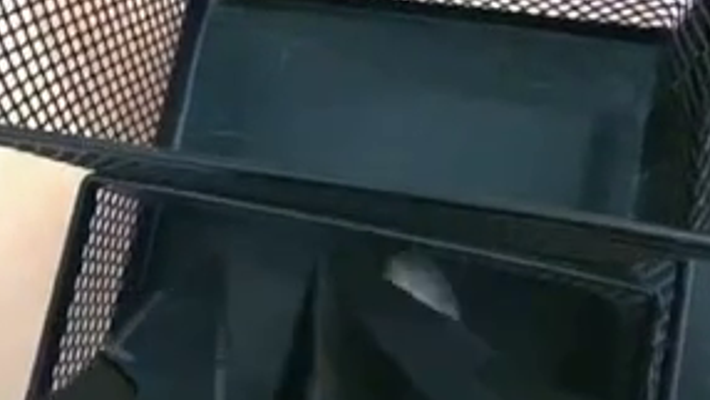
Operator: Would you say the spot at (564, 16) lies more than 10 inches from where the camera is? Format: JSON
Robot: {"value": false}
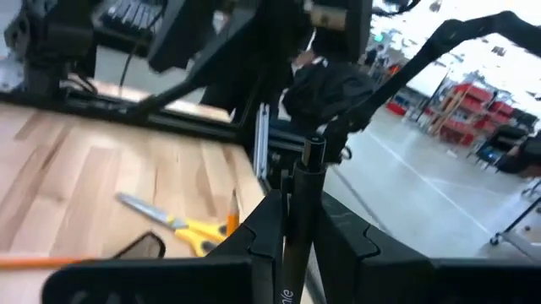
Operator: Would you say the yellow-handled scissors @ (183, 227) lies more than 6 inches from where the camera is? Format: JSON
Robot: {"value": true}
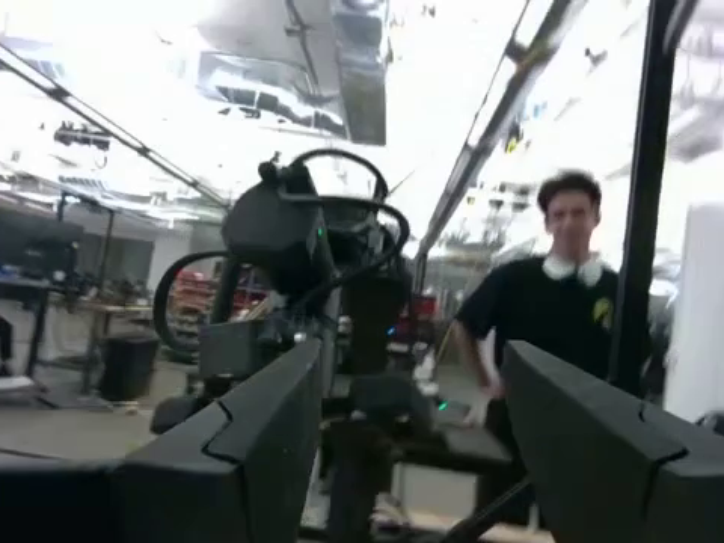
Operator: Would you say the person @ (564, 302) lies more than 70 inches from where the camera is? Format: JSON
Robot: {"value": false}
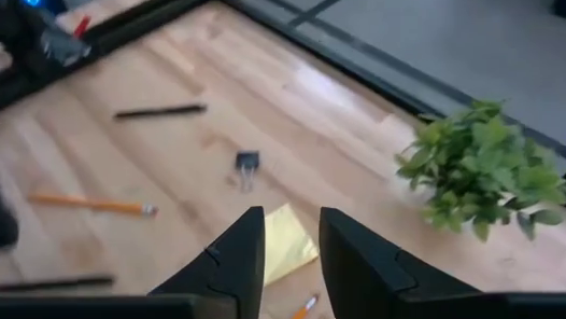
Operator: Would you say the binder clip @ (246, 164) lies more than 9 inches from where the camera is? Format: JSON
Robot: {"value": true}
